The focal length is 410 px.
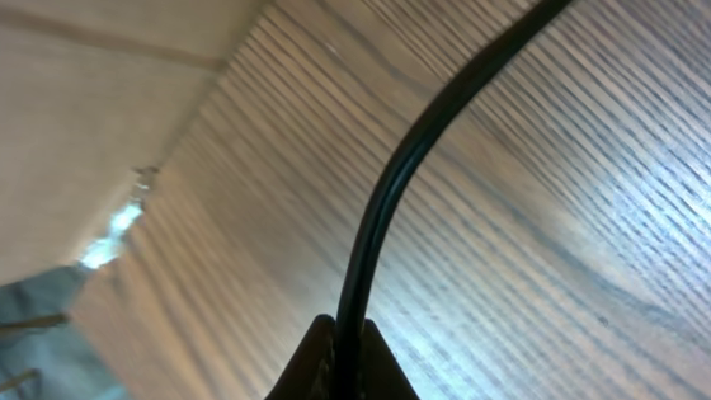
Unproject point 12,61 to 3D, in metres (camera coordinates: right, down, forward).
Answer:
(-0.099, -0.040, 0.116)

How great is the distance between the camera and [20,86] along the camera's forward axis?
0.406 feet

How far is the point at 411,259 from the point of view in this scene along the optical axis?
0.561 feet

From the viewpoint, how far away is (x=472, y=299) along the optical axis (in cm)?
16.5

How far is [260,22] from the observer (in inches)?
6.83

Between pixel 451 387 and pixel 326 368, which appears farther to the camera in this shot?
pixel 451 387

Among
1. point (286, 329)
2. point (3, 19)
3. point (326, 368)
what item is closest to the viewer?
point (326, 368)

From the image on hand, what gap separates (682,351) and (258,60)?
0.19 m

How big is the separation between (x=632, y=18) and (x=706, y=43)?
0.02 m

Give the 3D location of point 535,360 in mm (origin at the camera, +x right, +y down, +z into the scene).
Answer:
(69, 62, 160)

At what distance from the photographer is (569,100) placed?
0.14m

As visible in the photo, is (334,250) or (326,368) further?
(334,250)

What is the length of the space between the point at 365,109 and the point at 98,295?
8.15 inches

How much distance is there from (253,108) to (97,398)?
4.932ft

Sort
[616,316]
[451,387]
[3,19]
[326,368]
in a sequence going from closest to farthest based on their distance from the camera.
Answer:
[326,368]
[3,19]
[616,316]
[451,387]

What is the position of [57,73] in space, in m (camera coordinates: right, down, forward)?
(-0.096, -0.041, 0.129)

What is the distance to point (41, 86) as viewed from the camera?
0.13m

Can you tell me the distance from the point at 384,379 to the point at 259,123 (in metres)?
0.14

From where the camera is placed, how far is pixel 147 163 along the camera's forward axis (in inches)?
8.08

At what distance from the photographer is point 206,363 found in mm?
228

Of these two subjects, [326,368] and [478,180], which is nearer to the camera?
[326,368]

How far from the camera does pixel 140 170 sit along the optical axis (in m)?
0.21

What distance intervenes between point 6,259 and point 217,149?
10.9 centimetres
